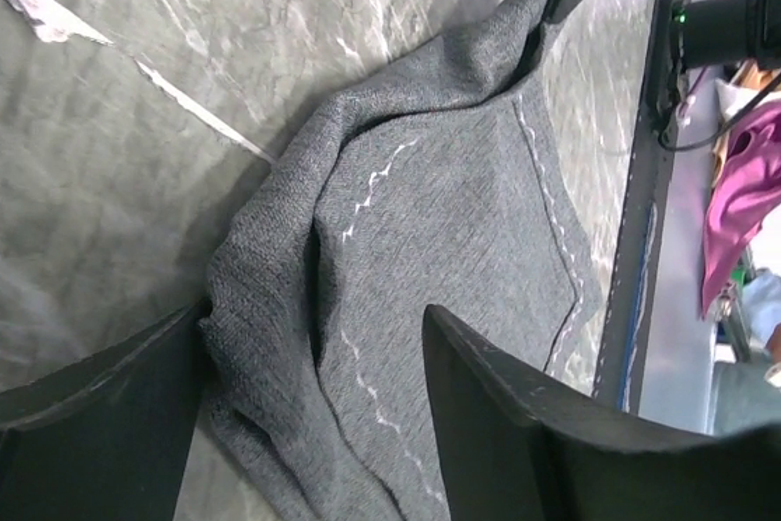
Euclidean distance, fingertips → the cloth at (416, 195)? 3.7 in
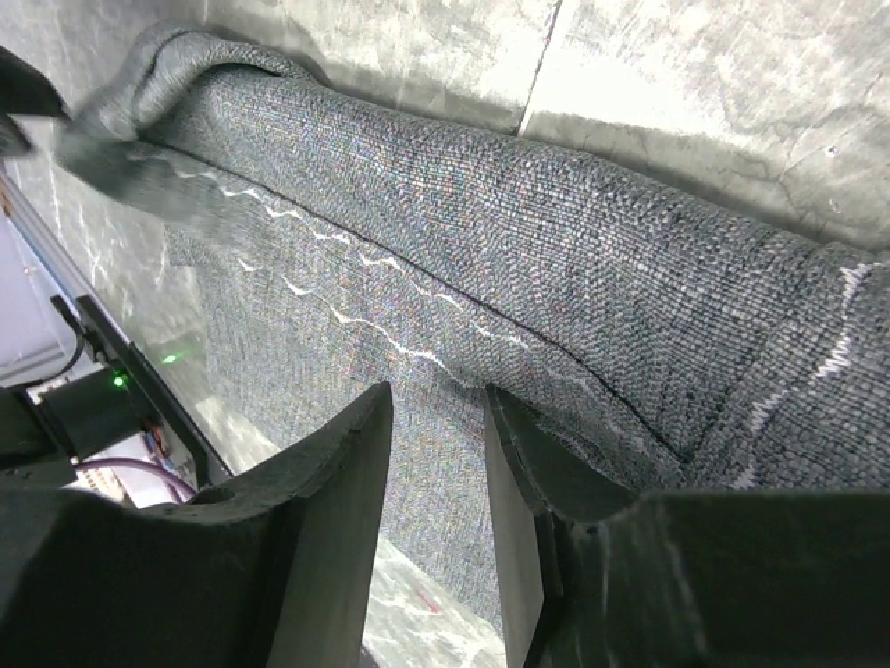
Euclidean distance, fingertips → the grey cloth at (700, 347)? 3.0 in
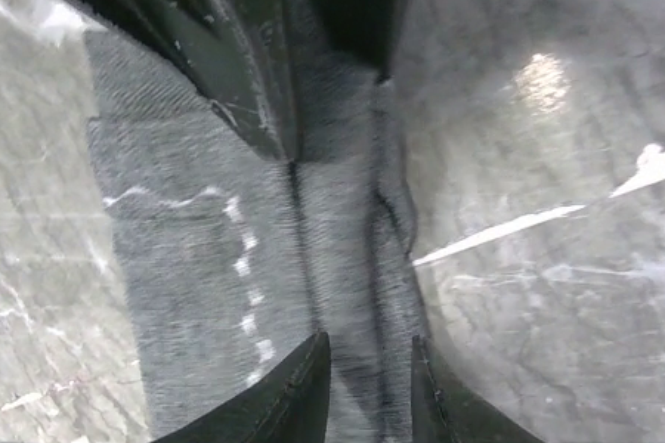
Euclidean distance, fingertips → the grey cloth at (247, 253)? 1.5 in
